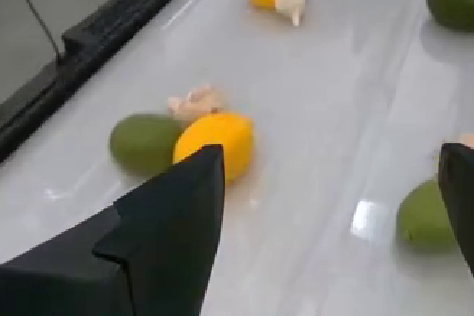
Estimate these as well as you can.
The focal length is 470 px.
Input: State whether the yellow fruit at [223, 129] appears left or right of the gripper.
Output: The yellow fruit at [223, 129]? left.
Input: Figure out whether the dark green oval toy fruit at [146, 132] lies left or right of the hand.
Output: Left, no doubt.
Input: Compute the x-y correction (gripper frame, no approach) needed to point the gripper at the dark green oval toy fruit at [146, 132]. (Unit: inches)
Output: Shift 4.7 in to the left and 3.8 in down.
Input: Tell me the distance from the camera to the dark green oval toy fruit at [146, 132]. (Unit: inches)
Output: Estimated at 14.2 in.
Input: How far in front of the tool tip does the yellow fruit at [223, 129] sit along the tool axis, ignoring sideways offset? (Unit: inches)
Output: Looks like 8.9 in.
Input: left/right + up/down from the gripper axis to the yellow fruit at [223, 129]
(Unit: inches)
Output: In gripper coordinates, pointing the fingers straight at the yellow fruit at [223, 129] calls for a shift of 2.3 in to the left and 3.6 in down.
